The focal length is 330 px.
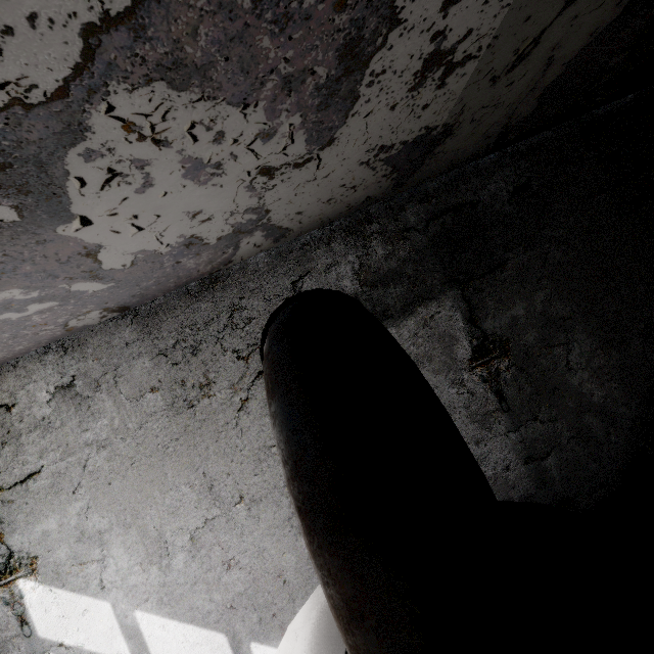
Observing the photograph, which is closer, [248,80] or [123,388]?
[248,80]

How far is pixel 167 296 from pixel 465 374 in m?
4.92

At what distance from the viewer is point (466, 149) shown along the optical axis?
15.7 feet

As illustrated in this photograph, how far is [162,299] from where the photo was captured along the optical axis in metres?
5.18

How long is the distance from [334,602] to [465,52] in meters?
3.71

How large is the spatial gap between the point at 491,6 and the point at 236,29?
1913 millimetres

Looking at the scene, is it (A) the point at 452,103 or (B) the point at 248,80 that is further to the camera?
(A) the point at 452,103

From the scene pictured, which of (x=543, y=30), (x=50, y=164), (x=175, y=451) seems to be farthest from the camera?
(x=175, y=451)

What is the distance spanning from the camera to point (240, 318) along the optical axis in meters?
5.20

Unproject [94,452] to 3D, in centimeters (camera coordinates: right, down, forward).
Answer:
(-357, 192, 503)

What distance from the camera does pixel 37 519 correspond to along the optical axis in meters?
4.95

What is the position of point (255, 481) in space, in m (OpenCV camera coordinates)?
(-1.10, 2.40, 5.07)

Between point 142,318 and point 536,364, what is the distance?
20.8 ft

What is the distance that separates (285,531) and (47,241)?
15.8 ft

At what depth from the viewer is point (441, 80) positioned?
2.94 m

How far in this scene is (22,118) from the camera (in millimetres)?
1712

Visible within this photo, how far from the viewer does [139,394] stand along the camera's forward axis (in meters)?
5.09

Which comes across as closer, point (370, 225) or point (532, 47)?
point (532, 47)

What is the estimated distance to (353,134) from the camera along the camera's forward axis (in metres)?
3.16

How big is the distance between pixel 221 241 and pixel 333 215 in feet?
5.86

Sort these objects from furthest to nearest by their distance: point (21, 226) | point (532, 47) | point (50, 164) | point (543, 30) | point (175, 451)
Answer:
point (175, 451), point (532, 47), point (543, 30), point (21, 226), point (50, 164)

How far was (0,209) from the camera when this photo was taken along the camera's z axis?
222 centimetres

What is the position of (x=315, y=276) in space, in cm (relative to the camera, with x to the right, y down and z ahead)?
(-19, -81, 527)
